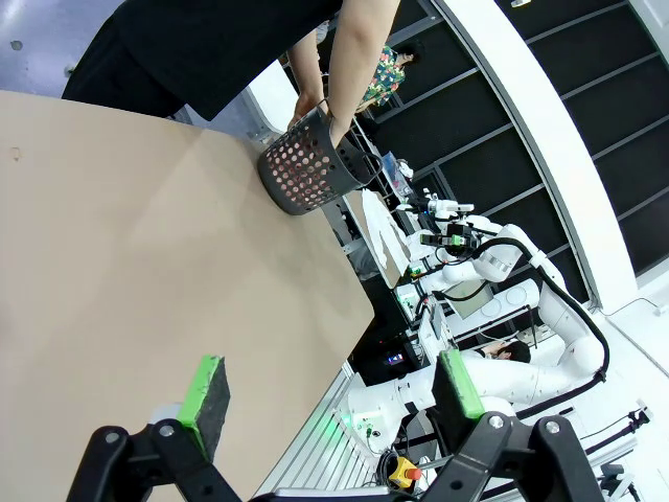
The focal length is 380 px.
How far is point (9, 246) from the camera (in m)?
0.28
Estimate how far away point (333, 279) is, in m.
1.00
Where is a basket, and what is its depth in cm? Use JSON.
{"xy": [304, 168], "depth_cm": 83.1}
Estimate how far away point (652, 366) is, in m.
2.59
